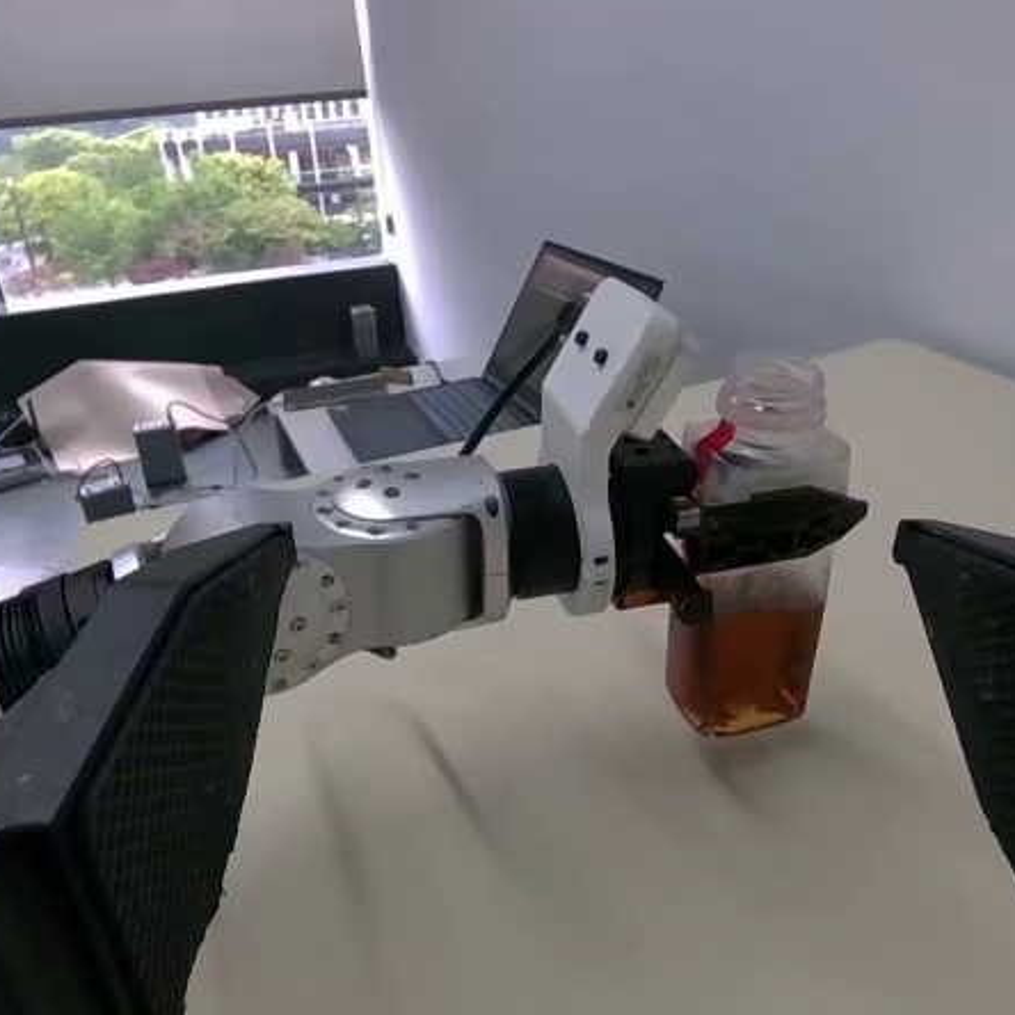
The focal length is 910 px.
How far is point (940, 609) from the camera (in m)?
0.095
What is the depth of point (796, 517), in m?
0.307
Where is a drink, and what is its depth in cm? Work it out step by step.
Location: (737, 673)
Opposite edges: (666, 678), (812, 666)
Apparent size = √((812 - 666)² + (678 - 666)²) = 146 px
Physical size ≈ 5.7 cm
Distance = focal length × physical size / apparent size = 910 × 5.7 / 146 = 35.5 cm
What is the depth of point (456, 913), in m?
0.322
